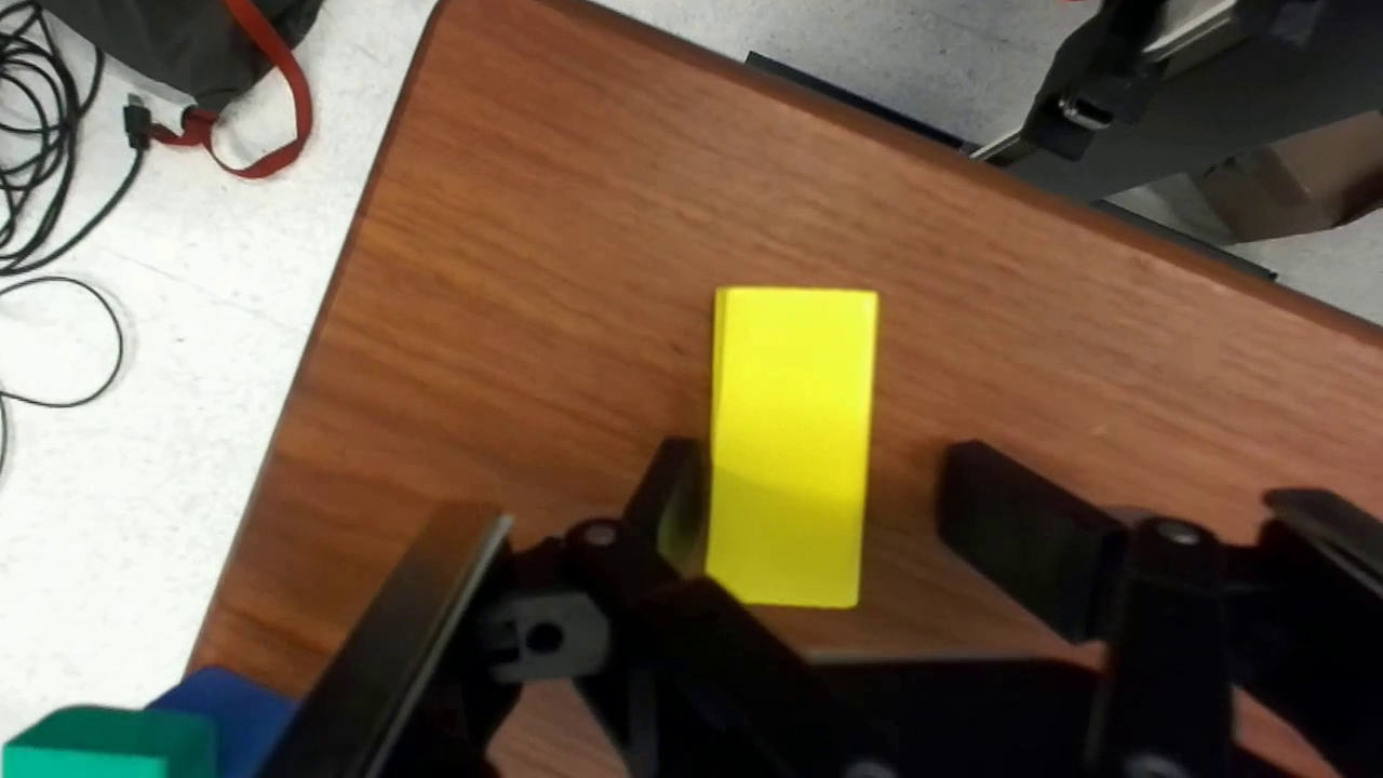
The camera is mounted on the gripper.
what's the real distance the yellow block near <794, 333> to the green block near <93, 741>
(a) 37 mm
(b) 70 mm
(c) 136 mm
c

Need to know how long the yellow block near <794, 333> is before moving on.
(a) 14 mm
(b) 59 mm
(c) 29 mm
b

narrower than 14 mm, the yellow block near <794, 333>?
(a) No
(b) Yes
a

